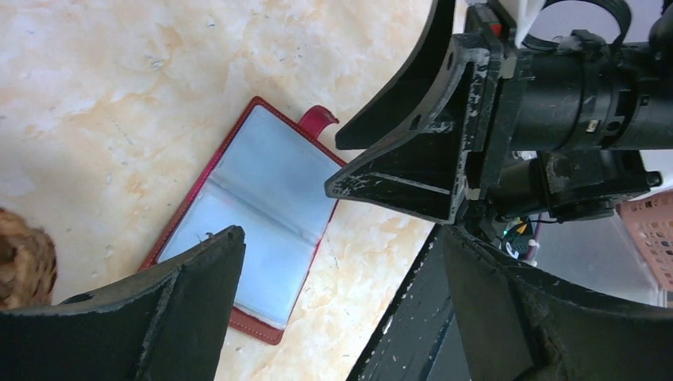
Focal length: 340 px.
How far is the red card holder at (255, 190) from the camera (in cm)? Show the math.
Actual span ≈ 10.0 cm
Opposite edges: (202, 170), (319, 242)
Span in the image = √((319 - 202)² + (242 - 170)²) = 137 px
Distance = focal length × actual span / span in the image = 340 × 10.0 / 137 = 24.8 cm
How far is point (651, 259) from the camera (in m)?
0.667
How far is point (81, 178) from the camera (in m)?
0.198
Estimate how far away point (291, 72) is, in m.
0.300
